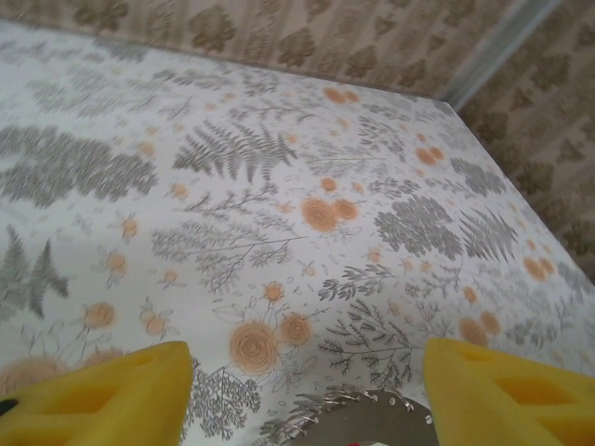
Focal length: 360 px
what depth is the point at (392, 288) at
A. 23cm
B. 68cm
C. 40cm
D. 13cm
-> C.
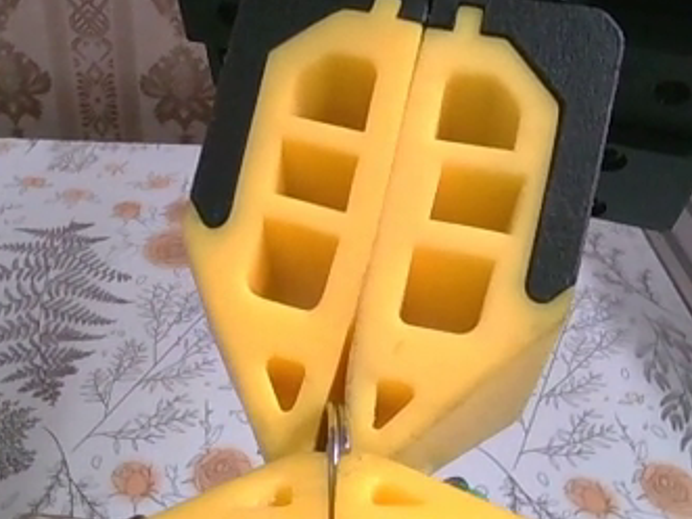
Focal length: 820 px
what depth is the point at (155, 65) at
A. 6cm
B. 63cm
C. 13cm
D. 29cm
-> B.
